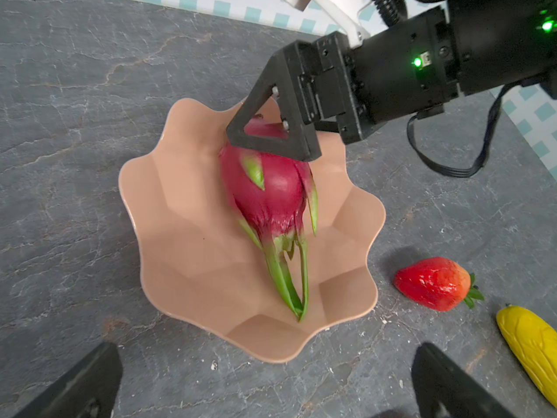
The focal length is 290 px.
Operator: Relative to the gripper in the camera image, which side does the strawberry at pixel (435, 282) occupy, right or left?
Robot: right
Operator: To line the yellow bumpy oblong fruit at pixel (543, 353) up horizontally with the strawberry at pixel (435, 282) in the image, which way should it not slide, left or right?
Robot: right
Operator: If the gripper must move toward the yellow bumpy oblong fruit at pixel (543, 353), should it shift left or right in the camera image?
Robot: right
